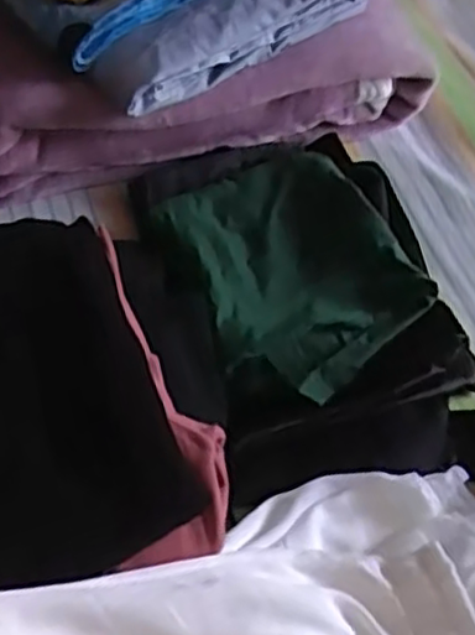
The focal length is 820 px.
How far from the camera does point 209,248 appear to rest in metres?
0.78

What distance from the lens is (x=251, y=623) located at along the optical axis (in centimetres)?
55.7

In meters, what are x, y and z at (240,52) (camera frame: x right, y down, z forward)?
(0.003, -0.252, 0.772)

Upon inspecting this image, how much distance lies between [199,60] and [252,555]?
43.1cm

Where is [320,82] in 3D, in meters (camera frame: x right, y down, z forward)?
(0.083, -0.234, 0.811)

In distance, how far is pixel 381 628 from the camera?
0.59 meters

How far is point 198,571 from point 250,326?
229mm

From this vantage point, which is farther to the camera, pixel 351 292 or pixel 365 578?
pixel 351 292

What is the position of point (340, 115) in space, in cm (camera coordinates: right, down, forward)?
(11.1, -21.9, 88.5)

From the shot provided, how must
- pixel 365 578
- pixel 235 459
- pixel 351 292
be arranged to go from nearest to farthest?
pixel 365 578
pixel 235 459
pixel 351 292

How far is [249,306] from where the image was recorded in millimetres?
754

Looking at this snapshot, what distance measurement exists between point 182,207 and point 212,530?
34.2 centimetres

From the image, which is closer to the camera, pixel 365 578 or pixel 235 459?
pixel 365 578

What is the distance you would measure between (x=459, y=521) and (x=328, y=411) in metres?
0.14

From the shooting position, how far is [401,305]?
753 mm

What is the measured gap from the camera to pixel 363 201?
0.80m

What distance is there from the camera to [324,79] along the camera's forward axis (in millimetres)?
814

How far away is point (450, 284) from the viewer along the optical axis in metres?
0.84

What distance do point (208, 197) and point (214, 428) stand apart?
0.935 ft

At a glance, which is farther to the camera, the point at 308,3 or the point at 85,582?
the point at 308,3

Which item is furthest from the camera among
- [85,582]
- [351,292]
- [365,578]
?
[351,292]

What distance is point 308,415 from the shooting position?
72.2 cm

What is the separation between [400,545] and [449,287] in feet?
0.95
